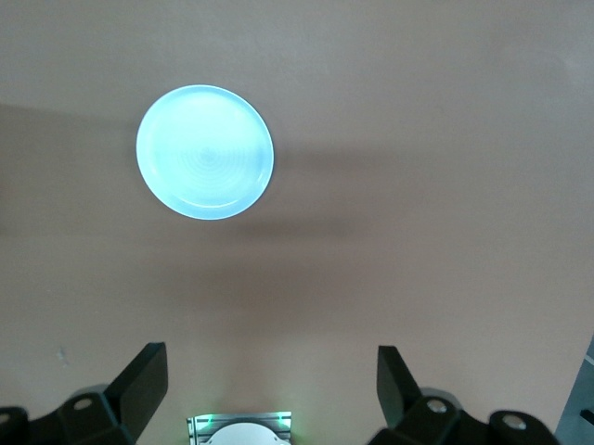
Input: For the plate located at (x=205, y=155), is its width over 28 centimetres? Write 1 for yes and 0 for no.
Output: 0
